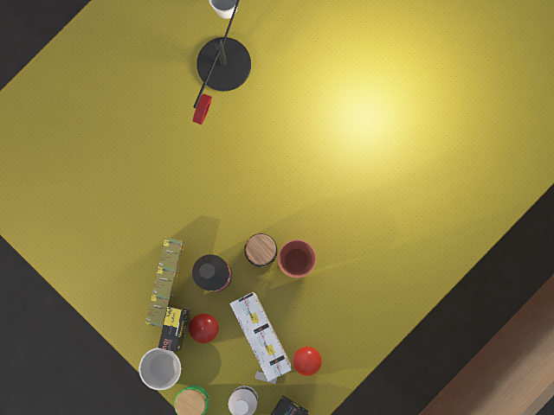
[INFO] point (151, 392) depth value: 3.6 metres
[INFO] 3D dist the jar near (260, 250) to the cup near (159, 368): 0.4 metres
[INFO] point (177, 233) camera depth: 2.8 metres
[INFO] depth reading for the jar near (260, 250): 2.7 metres
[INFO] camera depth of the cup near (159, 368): 2.8 metres
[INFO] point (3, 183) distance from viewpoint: 2.8 metres
